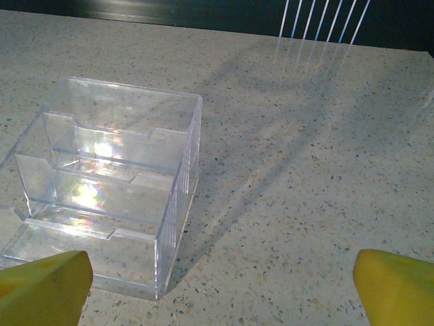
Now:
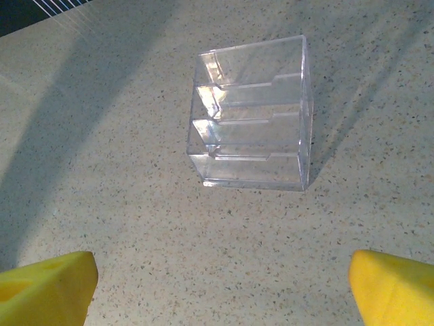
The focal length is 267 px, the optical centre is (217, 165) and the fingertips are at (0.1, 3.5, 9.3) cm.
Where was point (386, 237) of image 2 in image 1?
out of view
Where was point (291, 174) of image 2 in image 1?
[145, 270]
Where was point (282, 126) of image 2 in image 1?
[150, 198]
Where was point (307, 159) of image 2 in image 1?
[173, 253]
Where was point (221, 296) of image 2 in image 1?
out of view
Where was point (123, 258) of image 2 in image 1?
out of view
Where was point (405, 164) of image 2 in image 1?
[291, 280]
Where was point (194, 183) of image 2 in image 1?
out of view
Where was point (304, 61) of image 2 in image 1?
[195, 122]
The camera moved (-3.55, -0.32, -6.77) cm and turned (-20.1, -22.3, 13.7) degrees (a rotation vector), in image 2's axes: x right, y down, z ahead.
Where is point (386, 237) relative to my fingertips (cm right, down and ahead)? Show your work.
In image 1: out of view, so can't triangulate
Depth by eye ≈ 20.2 cm
Right of the camera ≈ 13.0 cm
Down from the camera ≈ 5.5 cm
Offset = (right, down, depth) − fingertips = (13.0, 5.5, 20.2) − (0.1, 3.5, 9.3) = (12.9, 2.0, 10.9) cm
Is that point where the fingertips would close? no
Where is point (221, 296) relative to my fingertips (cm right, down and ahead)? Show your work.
In image 1: out of view, so can't triangulate
Depth by eye ≈ 23.6 cm
Right of the camera = (x − centre x) × depth ÷ focal length = (221 − 217) × 23.6 ÷ 267 = 0.4 cm
Down from the camera = (y − centre y) × depth ÷ focal length = (296 − 165) × 23.6 ÷ 267 = 11.6 cm
Offset = (right, down, depth) − fingertips = (0.4, 11.6, 23.6) − (0.1, 3.5, 9.3) = (0.3, 8.1, 14.3) cm
Is that point where the fingertips would close? no
